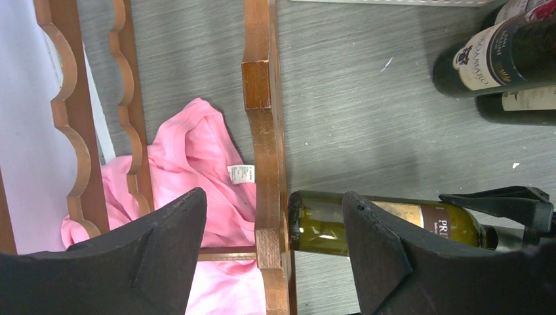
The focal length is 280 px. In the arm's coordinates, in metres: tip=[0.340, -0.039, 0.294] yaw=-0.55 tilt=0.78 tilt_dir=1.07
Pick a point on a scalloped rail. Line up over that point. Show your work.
Scalloped rail: at (56, 14)
Where the gripper would land: (276, 182)
Offset right in the picture ≈ -0.222 m
Offset up in the picture ≈ 0.149 m
Picture right, in the arm's axes = (cos(yaw), sin(yaw)) = (cos(-0.55), sin(-0.55)) = (0.853, -0.523)
Picture up, in the arm's axes = (-sin(yaw), cos(yaw)) = (0.523, 0.853)
Move = offset right · picture right + offset up · picture up = -0.222 · (0.853, -0.523) + 0.149 · (0.523, 0.853) = (-0.111, 0.243) m
Target = tip + move = (0.340, -0.039) + (-0.111, 0.243) = (0.229, 0.204) m
Length of the move = √((-0.111)² + 0.243²) = 0.267 m
Lined up before moving (within 0.02 m)? 0.267 ≥ 0.02, so no
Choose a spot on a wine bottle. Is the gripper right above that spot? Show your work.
Wine bottle: at (317, 230)
Where the gripper would land: (276, 182)
Offset right in the picture ≈ 0.038 m
Offset up in the picture ≈ -0.070 m
Picture right, in the arm's axes = (cos(yaw), sin(yaw)) = (cos(-0.55), sin(-0.55)) = (0.853, -0.523)
Picture up, in the arm's axes = (-sin(yaw), cos(yaw)) = (0.523, 0.853)
Move = offset right · picture right + offset up · picture up = 0.038 · (0.853, -0.523) + (-0.070) · (0.523, 0.853) = (-0.004, -0.080) m
Target = tip + move = (0.340, -0.039) + (-0.004, -0.080) = (0.336, -0.119) m
Length of the move = √((-0.004)² + (-0.080)²) = 0.080 m
Lined up (within 0.02 m)? 0.080 ≥ 0.02, so no
